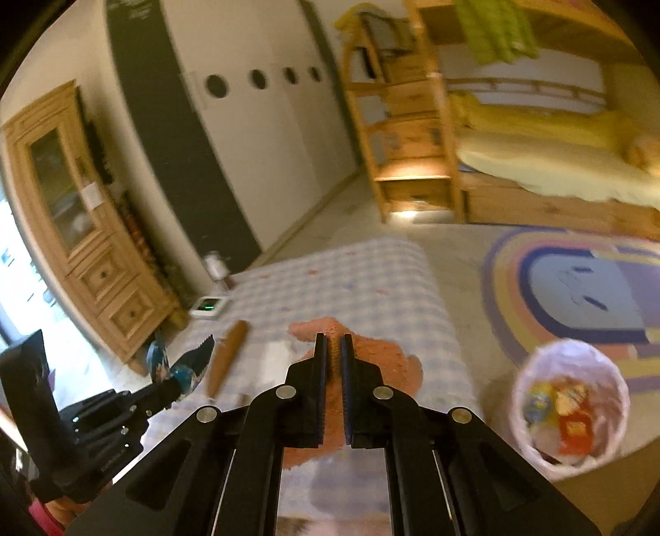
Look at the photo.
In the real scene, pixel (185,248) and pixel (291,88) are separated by 1.40 meters, point to point.
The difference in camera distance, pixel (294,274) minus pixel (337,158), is -1.62 meters.
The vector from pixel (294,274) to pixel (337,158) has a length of 1.96 meters.
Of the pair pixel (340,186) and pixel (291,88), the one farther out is pixel (340,186).
